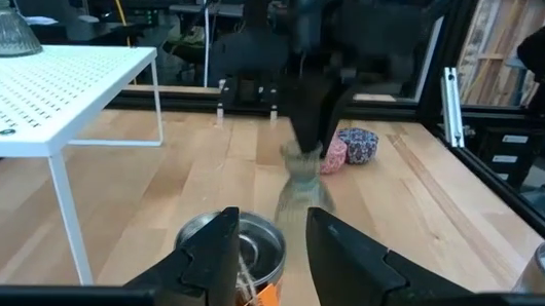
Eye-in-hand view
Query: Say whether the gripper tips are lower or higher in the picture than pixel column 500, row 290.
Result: In the picture, the gripper tips appear higher than pixel column 500, row 290.
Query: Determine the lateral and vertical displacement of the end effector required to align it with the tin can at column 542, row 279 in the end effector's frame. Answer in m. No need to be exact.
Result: You'd move 0.19 m right and 0.09 m down.
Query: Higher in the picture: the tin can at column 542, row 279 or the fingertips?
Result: In the picture, the fingertips appear higher than the tin can at column 542, row 279.
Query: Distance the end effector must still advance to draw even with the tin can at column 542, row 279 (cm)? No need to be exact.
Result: 9 cm.
